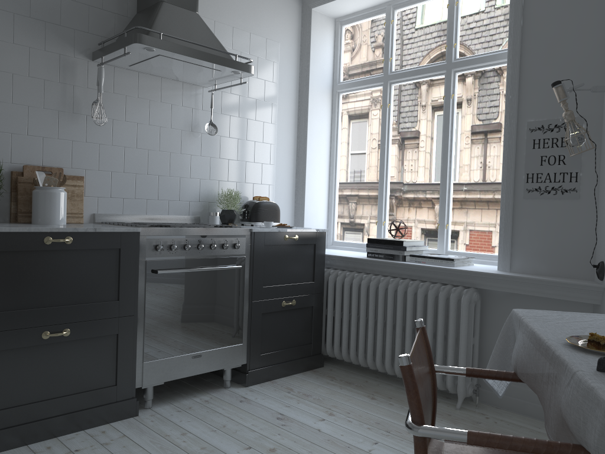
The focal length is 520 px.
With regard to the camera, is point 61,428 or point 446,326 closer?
point 61,428

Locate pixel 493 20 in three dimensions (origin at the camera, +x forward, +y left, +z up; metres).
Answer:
(3.64, -1.33, 1.43)

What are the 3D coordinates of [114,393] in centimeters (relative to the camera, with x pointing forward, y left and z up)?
(279, 100, -89)

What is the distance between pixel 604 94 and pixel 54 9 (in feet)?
10.3

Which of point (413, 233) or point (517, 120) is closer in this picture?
point (517, 120)

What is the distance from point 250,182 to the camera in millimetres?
4152

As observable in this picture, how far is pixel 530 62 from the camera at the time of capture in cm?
310

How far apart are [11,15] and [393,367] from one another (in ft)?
10.4

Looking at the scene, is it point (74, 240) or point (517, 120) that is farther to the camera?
point (517, 120)

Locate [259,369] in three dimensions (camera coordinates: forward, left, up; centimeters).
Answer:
(348, 28, -95)

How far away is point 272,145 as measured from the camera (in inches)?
169

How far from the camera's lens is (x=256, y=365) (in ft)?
11.4

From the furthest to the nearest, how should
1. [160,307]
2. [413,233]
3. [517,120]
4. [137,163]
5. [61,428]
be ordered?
[413,233] → [137,163] → [517,120] → [160,307] → [61,428]

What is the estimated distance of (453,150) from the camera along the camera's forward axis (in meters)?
3.84

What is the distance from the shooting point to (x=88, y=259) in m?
2.67

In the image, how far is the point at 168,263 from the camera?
9.79 ft

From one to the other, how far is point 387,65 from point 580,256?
216 centimetres

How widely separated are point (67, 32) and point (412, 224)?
271 cm

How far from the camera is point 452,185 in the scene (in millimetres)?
3850

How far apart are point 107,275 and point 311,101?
2434mm

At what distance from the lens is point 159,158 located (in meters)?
3.59

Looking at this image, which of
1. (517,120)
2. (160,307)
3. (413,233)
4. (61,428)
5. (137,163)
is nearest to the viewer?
(61,428)

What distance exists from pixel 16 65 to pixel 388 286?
8.59ft
